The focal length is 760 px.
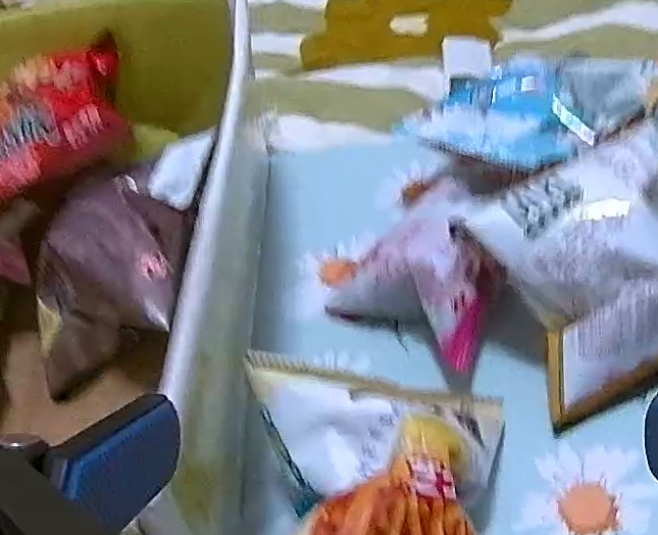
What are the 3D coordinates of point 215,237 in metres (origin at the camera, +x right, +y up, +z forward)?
(-0.039, 0.010, 0.259)

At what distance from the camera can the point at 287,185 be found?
464 mm

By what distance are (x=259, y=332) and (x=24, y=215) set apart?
0.133m

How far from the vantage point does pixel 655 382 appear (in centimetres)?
33.4

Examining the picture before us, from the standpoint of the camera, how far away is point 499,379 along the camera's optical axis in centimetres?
34.9

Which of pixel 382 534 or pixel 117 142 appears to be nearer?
pixel 382 534

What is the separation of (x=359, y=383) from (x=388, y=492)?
0.048m

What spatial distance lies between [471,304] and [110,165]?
180 mm

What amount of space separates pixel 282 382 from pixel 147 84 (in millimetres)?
236

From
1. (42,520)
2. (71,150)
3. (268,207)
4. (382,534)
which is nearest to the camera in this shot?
(42,520)

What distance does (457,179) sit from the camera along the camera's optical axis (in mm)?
405

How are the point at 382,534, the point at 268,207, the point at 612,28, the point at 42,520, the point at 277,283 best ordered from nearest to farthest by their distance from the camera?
1. the point at 42,520
2. the point at 382,534
3. the point at 277,283
4. the point at 268,207
5. the point at 612,28

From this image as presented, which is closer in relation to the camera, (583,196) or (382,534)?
(382,534)

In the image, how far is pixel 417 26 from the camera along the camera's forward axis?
0.927m

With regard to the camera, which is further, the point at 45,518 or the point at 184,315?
the point at 184,315

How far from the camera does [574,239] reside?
305mm

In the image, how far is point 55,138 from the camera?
13.40 inches

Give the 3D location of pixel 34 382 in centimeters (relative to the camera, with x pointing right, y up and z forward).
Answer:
(-15.3, -6.0, 37.1)

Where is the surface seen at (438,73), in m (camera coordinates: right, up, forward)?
(0.122, 0.220, 0.835)

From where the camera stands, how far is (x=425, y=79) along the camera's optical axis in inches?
32.59

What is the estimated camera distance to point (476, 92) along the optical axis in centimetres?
39.8

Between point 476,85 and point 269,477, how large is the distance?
23.3 cm

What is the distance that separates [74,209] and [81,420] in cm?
10.1
